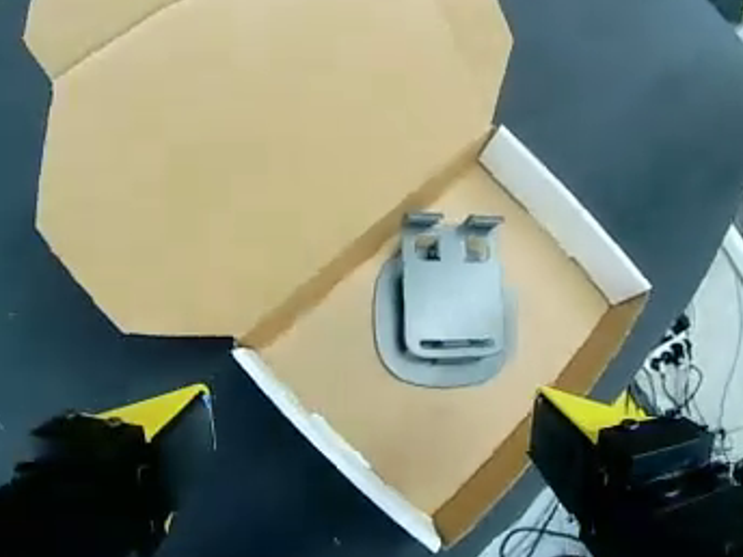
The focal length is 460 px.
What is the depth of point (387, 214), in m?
0.238
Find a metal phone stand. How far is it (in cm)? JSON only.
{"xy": [452, 311], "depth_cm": 23.7}
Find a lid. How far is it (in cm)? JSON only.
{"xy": [266, 93], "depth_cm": 18.5}
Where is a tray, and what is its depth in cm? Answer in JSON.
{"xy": [545, 188], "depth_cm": 26.0}
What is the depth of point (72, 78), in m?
0.138
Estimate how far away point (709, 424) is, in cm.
103.7
